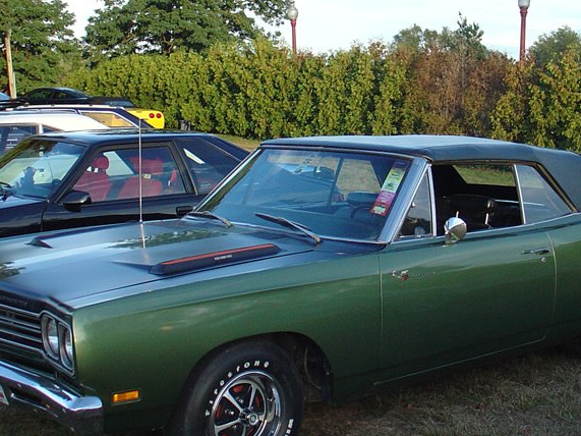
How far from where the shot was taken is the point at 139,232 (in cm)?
471

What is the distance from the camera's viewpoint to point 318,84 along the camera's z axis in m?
21.9

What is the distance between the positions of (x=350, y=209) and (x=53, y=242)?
158 cm

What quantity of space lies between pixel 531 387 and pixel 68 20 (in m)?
42.1

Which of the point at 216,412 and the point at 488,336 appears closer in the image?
the point at 216,412

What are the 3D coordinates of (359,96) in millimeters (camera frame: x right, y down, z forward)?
(1691, -2970, 20424)

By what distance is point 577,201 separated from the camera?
17.3ft

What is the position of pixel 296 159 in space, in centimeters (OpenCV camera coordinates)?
(4, -35, 501)

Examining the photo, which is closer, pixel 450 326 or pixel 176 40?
pixel 450 326

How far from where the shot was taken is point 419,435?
4.39 metres

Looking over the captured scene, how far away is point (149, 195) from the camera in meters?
6.88

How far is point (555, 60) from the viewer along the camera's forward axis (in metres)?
16.5

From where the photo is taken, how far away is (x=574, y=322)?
5.07m

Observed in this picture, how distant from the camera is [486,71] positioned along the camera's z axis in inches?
686

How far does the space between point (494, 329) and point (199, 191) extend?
327 centimetres

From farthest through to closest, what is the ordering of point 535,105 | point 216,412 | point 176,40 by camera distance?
point 176,40
point 535,105
point 216,412

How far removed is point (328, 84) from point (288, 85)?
222cm

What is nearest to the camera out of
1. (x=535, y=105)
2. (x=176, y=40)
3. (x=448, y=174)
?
(x=448, y=174)

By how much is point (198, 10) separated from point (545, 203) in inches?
1634

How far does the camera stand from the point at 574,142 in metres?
15.7

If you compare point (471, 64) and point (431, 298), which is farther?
point (471, 64)

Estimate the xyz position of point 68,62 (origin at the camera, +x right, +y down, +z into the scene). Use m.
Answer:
(-11.52, -8.08, 43.94)

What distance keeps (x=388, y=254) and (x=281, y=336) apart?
0.71m
